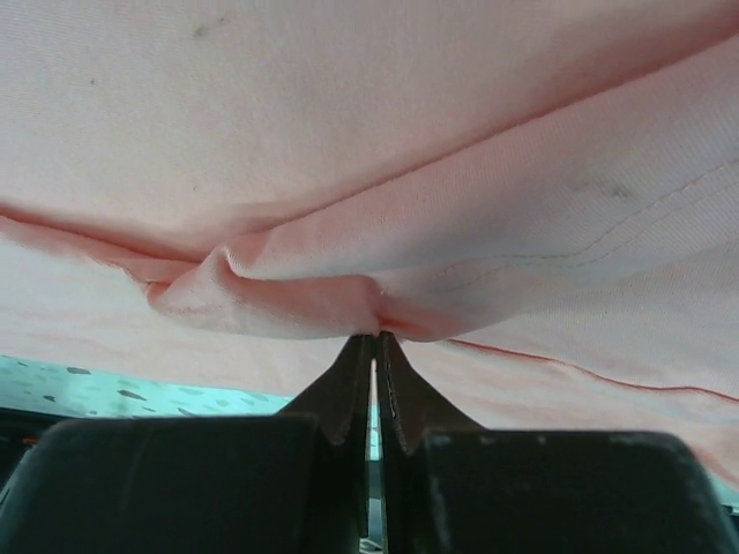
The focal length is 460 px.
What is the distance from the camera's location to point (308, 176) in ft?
0.38

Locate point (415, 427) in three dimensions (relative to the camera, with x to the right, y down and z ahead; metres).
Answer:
(0.006, 0.023, 0.072)

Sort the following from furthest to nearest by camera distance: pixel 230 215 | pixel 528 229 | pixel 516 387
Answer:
pixel 516 387, pixel 230 215, pixel 528 229

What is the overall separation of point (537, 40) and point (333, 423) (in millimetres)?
74

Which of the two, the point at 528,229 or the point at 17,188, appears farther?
the point at 17,188

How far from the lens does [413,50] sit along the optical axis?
0.275 ft

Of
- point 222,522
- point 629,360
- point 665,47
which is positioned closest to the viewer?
point 222,522

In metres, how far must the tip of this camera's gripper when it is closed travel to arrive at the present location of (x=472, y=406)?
0.09

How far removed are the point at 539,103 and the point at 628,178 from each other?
24mm

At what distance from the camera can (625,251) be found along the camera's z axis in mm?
108

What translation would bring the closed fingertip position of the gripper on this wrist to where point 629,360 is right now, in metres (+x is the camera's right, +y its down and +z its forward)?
(0.087, 0.008, 0.005)

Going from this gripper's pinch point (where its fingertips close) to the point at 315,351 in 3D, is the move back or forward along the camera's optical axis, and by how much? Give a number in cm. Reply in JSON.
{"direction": "forward", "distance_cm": 4.4}

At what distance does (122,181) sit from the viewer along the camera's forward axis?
0.422ft

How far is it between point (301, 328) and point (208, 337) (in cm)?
7.4

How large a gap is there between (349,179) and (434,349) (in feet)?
0.27

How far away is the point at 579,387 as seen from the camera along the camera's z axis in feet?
0.58

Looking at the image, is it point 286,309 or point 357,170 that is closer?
point 357,170

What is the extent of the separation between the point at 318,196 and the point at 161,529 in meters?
0.10

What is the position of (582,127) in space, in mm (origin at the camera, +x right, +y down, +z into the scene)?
(40, -30, 88)

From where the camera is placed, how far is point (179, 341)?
208 millimetres

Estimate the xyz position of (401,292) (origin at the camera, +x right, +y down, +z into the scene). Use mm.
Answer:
(7, 3, 144)

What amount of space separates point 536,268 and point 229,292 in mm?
91

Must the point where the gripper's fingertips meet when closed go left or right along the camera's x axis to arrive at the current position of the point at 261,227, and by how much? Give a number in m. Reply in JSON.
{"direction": "left", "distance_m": 0.033}

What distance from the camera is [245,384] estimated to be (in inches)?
9.19

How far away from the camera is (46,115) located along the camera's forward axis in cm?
11.3

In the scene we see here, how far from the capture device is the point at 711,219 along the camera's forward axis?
9.7 centimetres

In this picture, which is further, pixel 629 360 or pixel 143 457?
pixel 629 360
